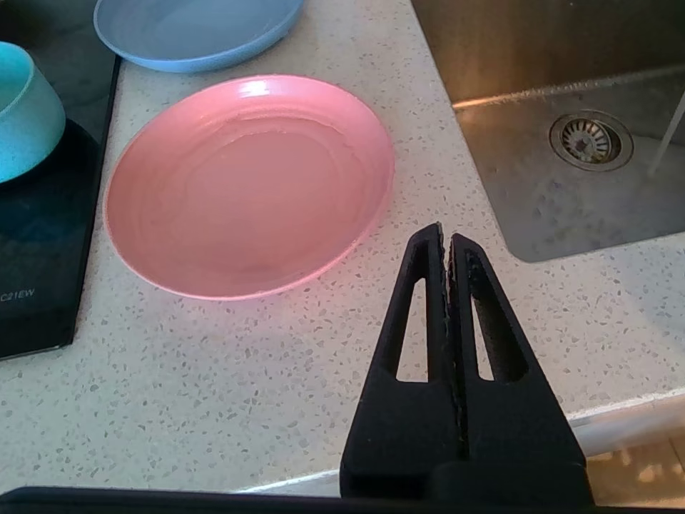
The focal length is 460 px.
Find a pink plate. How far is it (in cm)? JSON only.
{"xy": [248, 185], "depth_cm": 36.7}
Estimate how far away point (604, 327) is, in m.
0.286
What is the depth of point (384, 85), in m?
0.416
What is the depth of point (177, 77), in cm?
43.7
